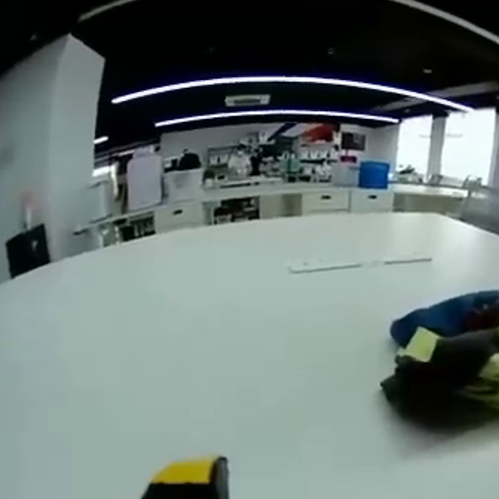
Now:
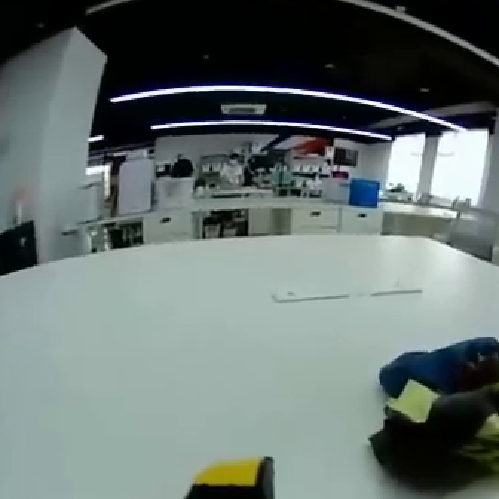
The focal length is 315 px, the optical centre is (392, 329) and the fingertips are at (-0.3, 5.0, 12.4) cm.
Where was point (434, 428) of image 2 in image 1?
[438, 367]
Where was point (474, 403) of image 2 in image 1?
[478, 344]
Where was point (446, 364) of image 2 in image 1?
[452, 313]
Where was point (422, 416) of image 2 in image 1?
[427, 356]
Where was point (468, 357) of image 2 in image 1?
[474, 306]
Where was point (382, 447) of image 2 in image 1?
[393, 391]
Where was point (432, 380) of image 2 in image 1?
[439, 327]
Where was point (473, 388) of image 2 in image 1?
[476, 330]
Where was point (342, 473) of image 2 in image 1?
[353, 420]
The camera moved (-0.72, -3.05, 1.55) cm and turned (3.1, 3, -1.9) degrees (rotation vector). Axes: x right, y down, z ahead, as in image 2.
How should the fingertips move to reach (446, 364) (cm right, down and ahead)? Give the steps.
Same point in image 1: (452, 313)
Lens distortion: small
Without the rotation = (452, 313) rotated by (-3.1, -3, 1.9) degrees = (435, 332)
Parallax in y = 332 - 364 = -32 px
Pixels from centre = 332 - 329 = 3 px
Depth = (focal length * move down - pixels from centre * move ahead) / parallax = (315 * (-3.05) - 3 * 1.55) / (-32) = (-960.75 - 4.65) / (-32) = -965.4 / (-32) = 30.2 cm
Right of the camera = (x - centre x) * depth / focal length = (446 - 392) * 30.2 / 315 = 5.2 cm
Down from the camera = (y - centre y) * depth / focal length = (364 - 329) * 30.2 / 315 = 3.4 cm
From the fingertips = (right, down, depth) - fingertips = (5.2, 3.4, 30.2) - (-0.3, 5.0, 12.4) = (5.5, -1.6, 17.8) cm
Between the fingers? no
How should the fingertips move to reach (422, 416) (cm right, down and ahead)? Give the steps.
Same point in image 1: (427, 356)
Lens distortion: small
Without the rotation = (427, 356) rotated by (-3.1, -3, 1.9) degrees = (409, 374)
Parallax in y = 374 - 416 = -42 px
Pixels from centre = 374 - 329 = 45 px
Depth = (focal length * move down - pixels from centre * move ahead) / parallax = (315 * (-3.05) - 45 * 1.55) / (-42) = (-960.75 - 69.75) / (-42) = -1030.5 / (-42) = 24.5 cm
Right of the camera ~ 2.4 cm
Down from the camera ~ 7.0 cm
From the fingertips = (right, down, depth) - fingertips = (2.4, 7.0, 24.5) - (-0.3, 5.0, 12.4) = (2.7, 2.0, 12.1) cm
Between the fingers? no
